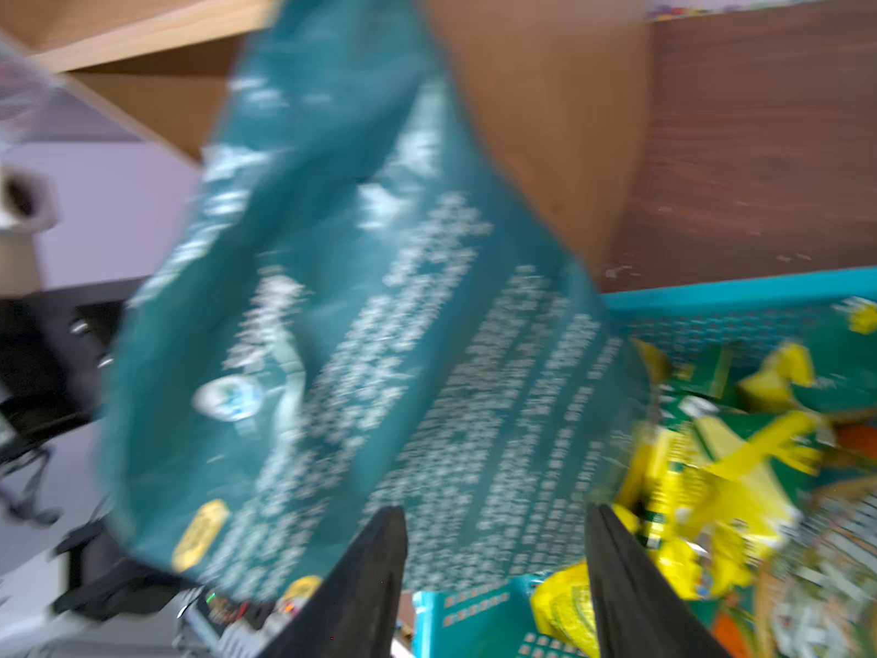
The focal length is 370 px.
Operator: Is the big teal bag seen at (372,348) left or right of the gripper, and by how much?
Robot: Left 4.5 centimeters.
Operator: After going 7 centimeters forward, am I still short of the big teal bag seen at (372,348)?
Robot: No.
